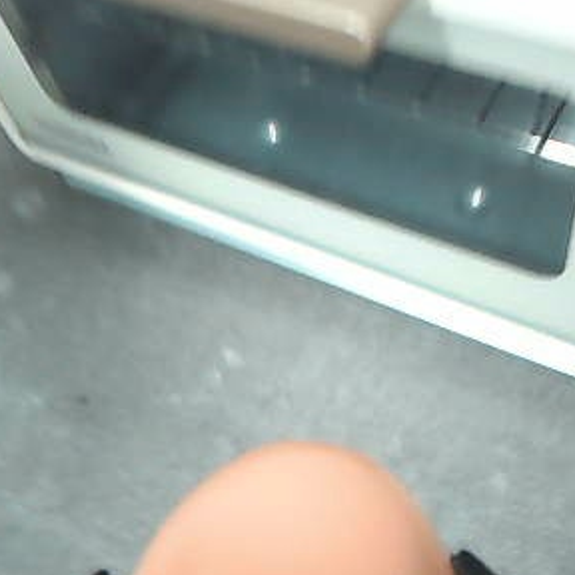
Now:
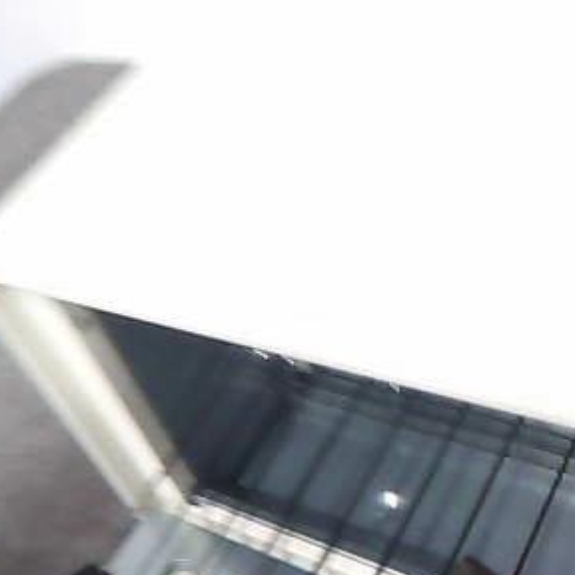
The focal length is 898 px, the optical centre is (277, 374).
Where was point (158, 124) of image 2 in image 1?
out of view
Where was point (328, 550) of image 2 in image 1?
[209, 168]
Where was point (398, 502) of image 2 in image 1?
[281, 136]
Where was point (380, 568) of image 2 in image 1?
[259, 183]
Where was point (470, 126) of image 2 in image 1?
out of view
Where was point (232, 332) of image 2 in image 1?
out of view
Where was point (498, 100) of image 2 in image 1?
out of view
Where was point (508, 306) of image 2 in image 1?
out of view
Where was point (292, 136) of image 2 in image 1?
out of view
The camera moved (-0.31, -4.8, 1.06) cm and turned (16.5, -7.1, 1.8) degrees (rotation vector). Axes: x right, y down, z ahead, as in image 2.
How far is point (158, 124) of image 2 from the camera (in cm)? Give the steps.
In image 1: out of view, so can't triangulate
Depth by eye ≈ 34.0 cm
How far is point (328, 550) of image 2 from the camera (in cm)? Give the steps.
In image 1: (209, 168)
Lens distortion: small
With the camera's turn undone = (209, 168) rotated by (-16.5, 7.1, -1.8) degrees = (319, 431)
Shift in y = 431 − 550 = -119 px
Pixels from centre = 431 − 374 = 57 px
Depth = (focal length × move down − pixels from centre × move ahead) / shift = (898 × (-4.8) − 57 × 1.06) / (-119) = (-4310.4 − 60.42) / (-119) = -4370.82 / (-119) = 36.7 cm
